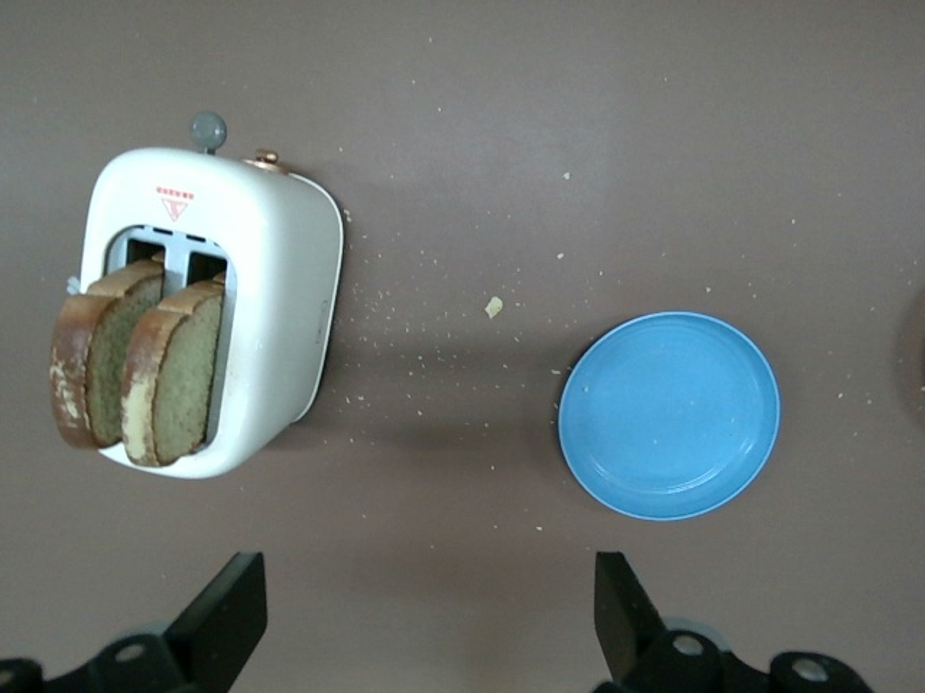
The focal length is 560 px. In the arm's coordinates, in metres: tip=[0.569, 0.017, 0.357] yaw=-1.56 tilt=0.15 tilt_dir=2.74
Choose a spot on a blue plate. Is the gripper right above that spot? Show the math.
Blue plate: pixel (669, 410)
Spot straight below the gripper: (479, 332)
Offset right in the image ≈ 0.177 m
Offset up in the image ≈ -0.074 m
Image right, in the arm's axes = (cos(yaw), sin(yaw)) = (cos(-1.56), sin(-1.56)) = (0.011, -1.000)
Image up, in the arm's axes = (-sin(yaw), cos(yaw)) = (1.000, 0.011)
Move = offset right × image right + offset up × image up = 0.177 × (0.011, -1.000) + (-0.074) × (1.000, 0.011) = (-0.072, -0.178) m
New position = tip + move = (0.569, 0.017) + (-0.072, -0.178) = (0.497, -0.161) m
Distance to move = √((-0.072)² + (-0.178)²) = 0.192 m
Lined up (within 0.02 m)? 0.192 ≥ 0.02, so no
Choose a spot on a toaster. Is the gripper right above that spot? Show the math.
Toaster: pixel (249, 220)
Spot straight below the gripper: (479, 332)
Offset right in the image ≈ -0.136 m
Offset up in the image ≈ 0.102 m
Image right, in the arm's axes = (cos(yaw), sin(yaw)) = (cos(-1.56), sin(-1.56)) = (0.011, -1.000)
Image up, in the arm's axes = (-sin(yaw), cos(yaw)) = (1.000, 0.011)
Move = offset right × image right + offset up × image up = -0.136 × (0.011, -1.000) + 0.102 × (1.000, 0.011) = (0.101, 0.137) m
New position = tip + move = (0.569, 0.017) + (0.101, 0.137) = (0.670, 0.154) m
Distance to move = √(0.101² + 0.137²) = 0.170 m
Lined up (within 0.02 m)? 0.170 ≥ 0.02, so no
